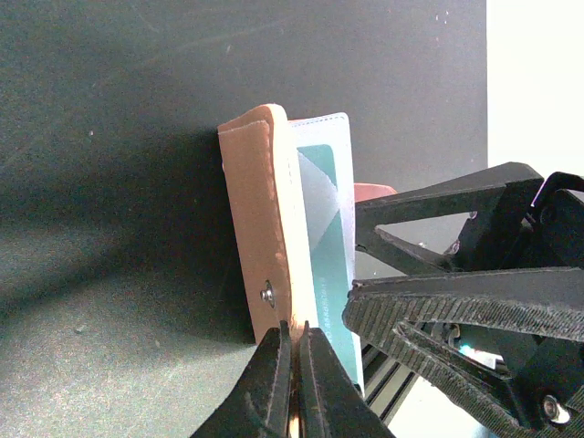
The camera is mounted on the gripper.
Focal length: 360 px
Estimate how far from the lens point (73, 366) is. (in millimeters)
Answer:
109
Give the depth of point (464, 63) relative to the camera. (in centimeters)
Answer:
45.3
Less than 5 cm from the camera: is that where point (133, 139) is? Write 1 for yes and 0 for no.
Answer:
0
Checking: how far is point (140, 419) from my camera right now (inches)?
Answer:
5.0
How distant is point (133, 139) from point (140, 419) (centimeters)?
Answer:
9.9
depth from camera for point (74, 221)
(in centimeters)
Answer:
10.8
